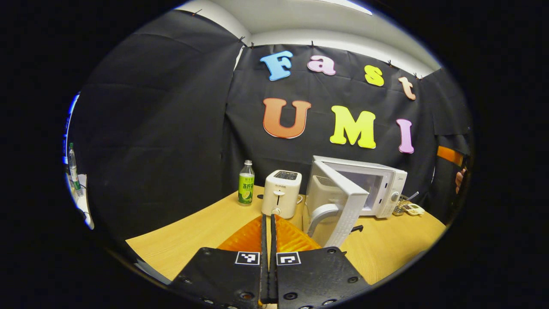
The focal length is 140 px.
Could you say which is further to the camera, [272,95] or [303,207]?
[272,95]

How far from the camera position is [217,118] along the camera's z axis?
75.6cm

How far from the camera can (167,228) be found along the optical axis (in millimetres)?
249

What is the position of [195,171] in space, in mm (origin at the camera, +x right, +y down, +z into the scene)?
(-437, 94, 691)

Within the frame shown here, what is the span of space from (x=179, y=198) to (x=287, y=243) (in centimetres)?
77.1

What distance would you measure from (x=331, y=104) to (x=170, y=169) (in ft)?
3.41

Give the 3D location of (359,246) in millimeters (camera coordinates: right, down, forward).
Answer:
(248, 290, 251)

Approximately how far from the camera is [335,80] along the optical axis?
760mm

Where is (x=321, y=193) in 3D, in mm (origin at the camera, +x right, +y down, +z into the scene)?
(104, 86, 268)

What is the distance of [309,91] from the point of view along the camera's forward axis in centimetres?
80.0

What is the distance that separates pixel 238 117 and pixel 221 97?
18.9cm

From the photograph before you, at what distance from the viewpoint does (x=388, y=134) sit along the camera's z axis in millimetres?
674

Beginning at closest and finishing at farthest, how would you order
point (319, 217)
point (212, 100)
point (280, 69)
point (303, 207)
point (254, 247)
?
point (254, 247), point (319, 217), point (303, 207), point (212, 100), point (280, 69)

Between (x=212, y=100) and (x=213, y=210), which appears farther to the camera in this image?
(x=212, y=100)

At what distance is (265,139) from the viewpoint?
0.83m

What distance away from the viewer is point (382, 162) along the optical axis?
0.69m

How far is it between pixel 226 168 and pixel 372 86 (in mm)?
1277

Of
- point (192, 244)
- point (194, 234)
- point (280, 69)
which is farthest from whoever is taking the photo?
point (280, 69)

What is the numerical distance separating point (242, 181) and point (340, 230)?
0.40 m

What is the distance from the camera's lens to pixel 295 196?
439mm

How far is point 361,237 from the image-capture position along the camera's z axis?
29.0cm

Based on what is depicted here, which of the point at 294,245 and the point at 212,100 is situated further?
the point at 212,100

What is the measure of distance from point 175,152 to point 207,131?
0.24 metres
